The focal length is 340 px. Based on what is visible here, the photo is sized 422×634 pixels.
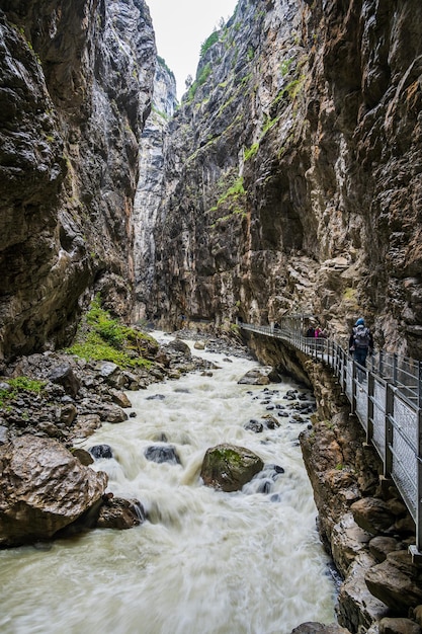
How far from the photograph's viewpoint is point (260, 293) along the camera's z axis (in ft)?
98.1

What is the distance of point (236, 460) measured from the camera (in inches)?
352

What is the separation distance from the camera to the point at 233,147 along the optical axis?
4397 centimetres

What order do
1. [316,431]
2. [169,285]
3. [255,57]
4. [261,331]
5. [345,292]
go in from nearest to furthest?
[316,431] → [345,292] → [261,331] → [255,57] → [169,285]

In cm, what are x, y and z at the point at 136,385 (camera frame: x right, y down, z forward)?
(-353, 322, 1623)

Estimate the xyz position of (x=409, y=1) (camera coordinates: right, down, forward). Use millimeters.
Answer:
(5091, -8091, 8828)

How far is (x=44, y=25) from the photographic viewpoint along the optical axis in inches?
494

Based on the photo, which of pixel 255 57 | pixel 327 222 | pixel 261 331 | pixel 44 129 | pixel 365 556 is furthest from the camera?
pixel 255 57

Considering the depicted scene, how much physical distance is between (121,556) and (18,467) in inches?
101

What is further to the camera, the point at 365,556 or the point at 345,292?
the point at 345,292

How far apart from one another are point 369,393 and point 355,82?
1272 centimetres

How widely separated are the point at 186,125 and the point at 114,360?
206 ft

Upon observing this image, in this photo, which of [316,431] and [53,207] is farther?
[53,207]

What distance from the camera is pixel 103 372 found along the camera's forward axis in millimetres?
15203

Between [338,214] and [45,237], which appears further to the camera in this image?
[338,214]

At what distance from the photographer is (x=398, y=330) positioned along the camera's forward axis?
32.3 feet

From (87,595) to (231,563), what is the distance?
2.51 metres

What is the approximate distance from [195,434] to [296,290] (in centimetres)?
1393

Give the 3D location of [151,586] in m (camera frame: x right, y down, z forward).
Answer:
(-1.00, 4.52, 5.77)

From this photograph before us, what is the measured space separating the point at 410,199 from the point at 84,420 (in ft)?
38.0

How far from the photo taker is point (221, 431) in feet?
38.6

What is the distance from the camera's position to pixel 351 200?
552 inches

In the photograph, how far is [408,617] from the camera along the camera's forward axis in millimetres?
3262
